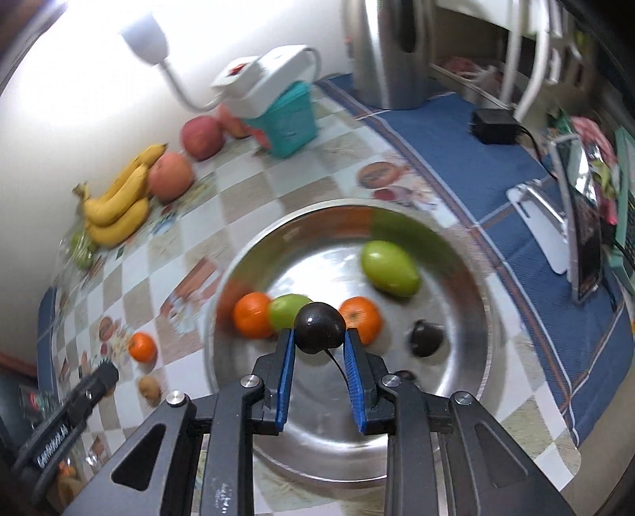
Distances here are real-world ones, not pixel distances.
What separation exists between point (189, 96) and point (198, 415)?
45.2 cm

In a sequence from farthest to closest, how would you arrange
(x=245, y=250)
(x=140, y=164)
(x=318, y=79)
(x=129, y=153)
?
(x=318, y=79) → (x=129, y=153) → (x=140, y=164) → (x=245, y=250)

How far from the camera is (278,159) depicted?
28.9cm

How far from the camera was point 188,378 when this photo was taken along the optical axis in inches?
8.23

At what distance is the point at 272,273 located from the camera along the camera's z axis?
0.723ft

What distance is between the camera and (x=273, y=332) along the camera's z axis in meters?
0.192

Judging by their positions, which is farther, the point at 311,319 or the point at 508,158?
the point at 508,158

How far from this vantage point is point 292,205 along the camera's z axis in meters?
0.252

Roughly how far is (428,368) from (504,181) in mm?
232

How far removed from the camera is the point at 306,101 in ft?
0.767

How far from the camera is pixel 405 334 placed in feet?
0.599

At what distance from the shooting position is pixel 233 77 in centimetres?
16.2

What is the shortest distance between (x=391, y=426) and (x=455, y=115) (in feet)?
1.290

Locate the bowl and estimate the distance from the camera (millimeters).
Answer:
(468, 277), 160 millimeters

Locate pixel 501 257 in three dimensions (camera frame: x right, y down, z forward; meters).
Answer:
(0.177, -0.015, 0.183)

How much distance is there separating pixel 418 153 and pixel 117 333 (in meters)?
0.462

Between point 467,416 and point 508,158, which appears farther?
point 508,158

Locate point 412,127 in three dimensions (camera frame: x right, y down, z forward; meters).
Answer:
(0.128, -0.195, 0.266)
